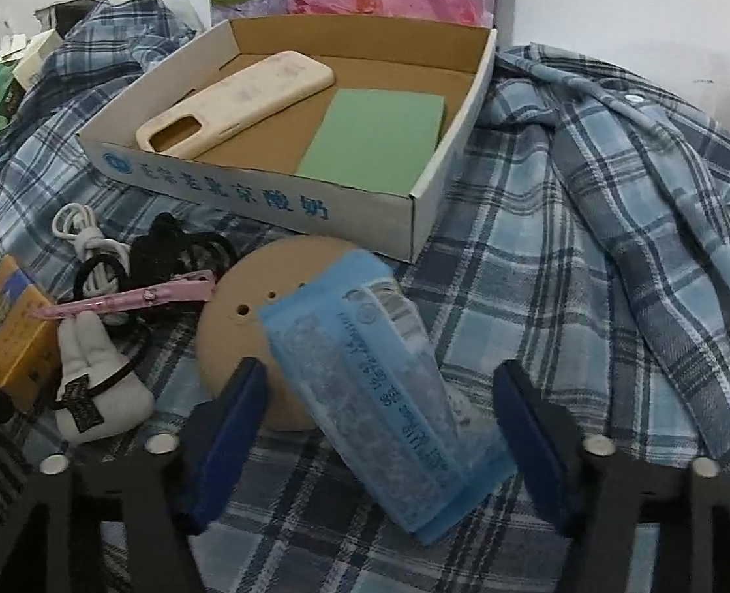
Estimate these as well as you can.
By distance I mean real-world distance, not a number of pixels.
Between the point at x=432, y=588 and the point at x=229, y=301, the distance is 12.5 cm.
The distance from the camera to the point at x=719, y=315 is 12.0 cm.
In camera coordinates, the point at x=581, y=233 has a depth of 16.2 cm.
For the point at x=229, y=301 versus the point at x=96, y=67, the deeper object is the point at x=96, y=67.
In this image, the depth of the point at x=642, y=129 is roughly 16.0 cm.
